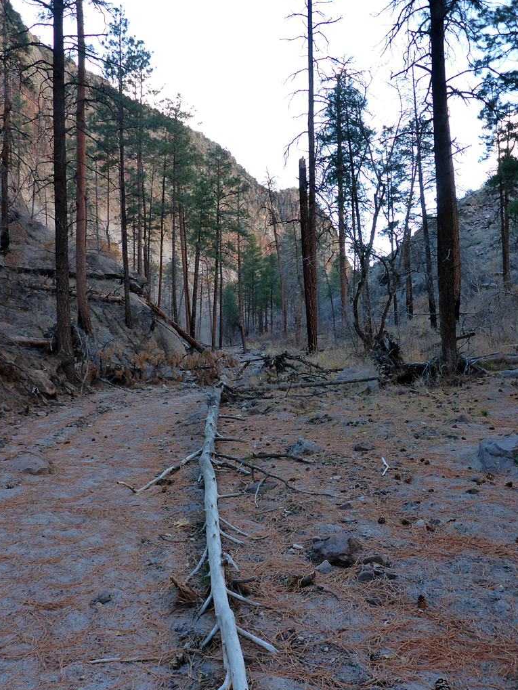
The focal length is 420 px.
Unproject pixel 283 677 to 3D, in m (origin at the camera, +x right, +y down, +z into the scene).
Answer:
(0.09, 1.28, 1.62)

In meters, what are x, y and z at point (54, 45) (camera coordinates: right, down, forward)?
(-4.27, -6.25, 8.80)

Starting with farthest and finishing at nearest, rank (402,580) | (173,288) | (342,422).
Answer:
(173,288) → (342,422) → (402,580)

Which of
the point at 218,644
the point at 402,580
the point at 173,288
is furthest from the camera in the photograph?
the point at 173,288

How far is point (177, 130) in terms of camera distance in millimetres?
24475

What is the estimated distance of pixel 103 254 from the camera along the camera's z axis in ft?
67.5

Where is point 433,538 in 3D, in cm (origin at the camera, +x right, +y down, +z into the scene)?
(105, 117, 254)

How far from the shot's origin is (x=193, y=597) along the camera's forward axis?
213 centimetres

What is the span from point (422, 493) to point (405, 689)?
177 centimetres

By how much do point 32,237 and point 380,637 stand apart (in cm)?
1834

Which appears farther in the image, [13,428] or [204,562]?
[13,428]

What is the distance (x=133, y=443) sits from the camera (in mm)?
5468

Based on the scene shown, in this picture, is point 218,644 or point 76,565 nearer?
point 218,644

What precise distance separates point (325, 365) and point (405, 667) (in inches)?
347

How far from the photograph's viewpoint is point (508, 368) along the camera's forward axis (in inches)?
288

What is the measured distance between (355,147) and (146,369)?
8.88 metres

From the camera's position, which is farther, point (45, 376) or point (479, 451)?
point (45, 376)

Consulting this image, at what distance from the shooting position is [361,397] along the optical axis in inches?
272

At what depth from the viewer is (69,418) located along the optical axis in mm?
6827

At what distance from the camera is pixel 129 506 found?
3424mm

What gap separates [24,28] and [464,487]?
1212 cm

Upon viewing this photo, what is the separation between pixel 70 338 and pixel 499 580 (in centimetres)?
919

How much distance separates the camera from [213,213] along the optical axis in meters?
28.1
